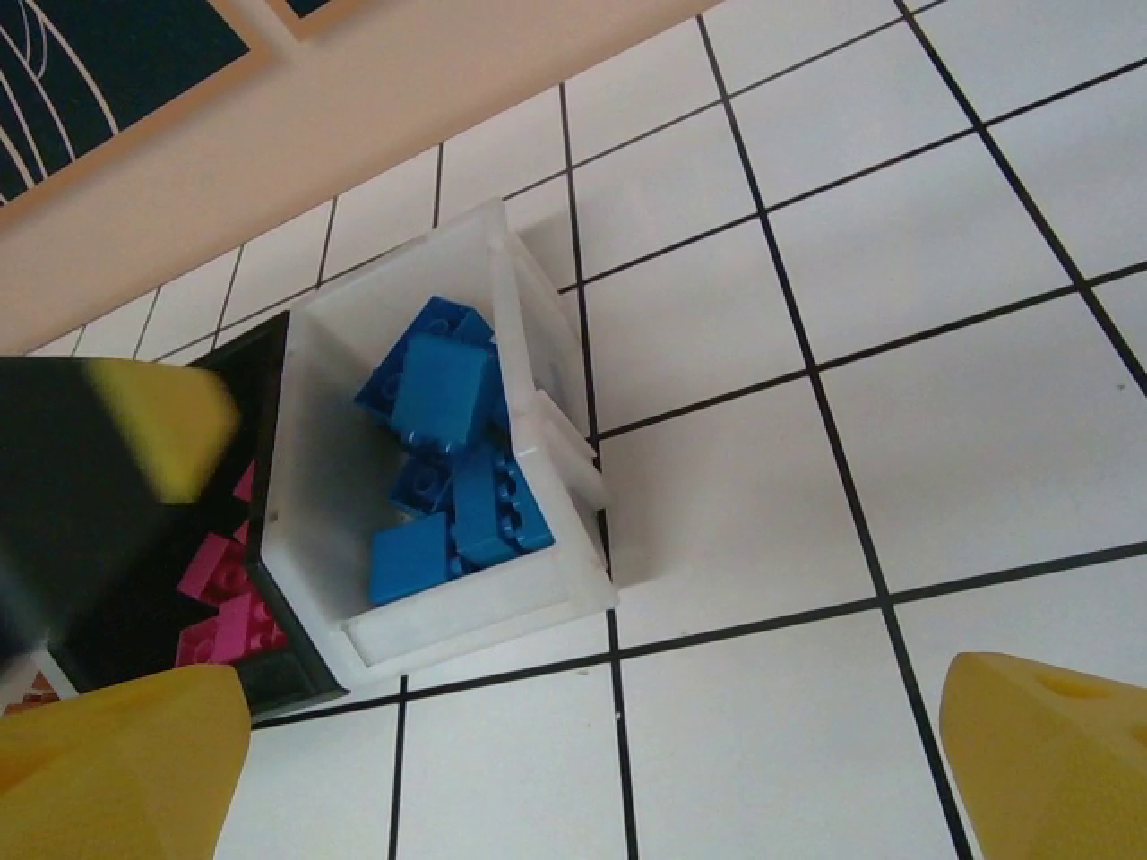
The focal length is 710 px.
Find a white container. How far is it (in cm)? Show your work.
Position in the image: (336, 464)
Edges: (267, 496), (583, 395)
Size in the image = √((583 - 267)² + (496 - 395)²) = 332 px
Physical size ≈ 14.6 cm
Distance = focal length × physical size / size in the image = 710 × 14.6 / 332 = 31.2 cm
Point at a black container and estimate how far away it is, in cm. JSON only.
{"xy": [126, 640], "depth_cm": 32.5}
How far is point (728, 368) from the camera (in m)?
0.313
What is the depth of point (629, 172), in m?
0.410
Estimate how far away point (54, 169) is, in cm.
53.5
